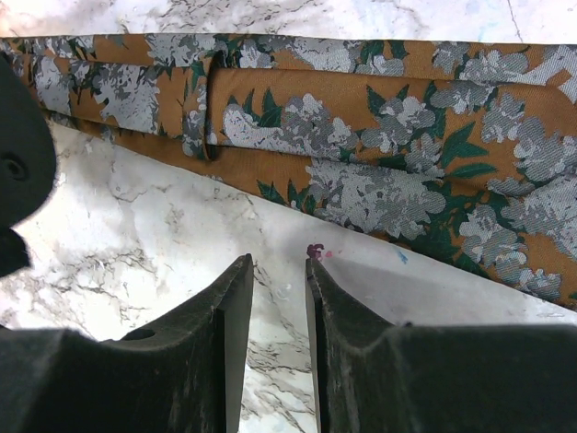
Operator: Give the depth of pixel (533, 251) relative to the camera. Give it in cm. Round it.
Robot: It's roughly 10 centimeters from the lens.
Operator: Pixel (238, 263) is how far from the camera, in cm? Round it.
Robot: About 14 centimeters.
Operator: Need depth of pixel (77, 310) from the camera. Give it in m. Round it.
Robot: The depth is 0.27 meters.
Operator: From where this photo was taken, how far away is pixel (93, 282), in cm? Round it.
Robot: About 25 centimeters.
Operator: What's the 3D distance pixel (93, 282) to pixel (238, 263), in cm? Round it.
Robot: Close to 17 centimeters.
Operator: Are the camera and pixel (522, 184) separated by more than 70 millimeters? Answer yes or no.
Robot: yes
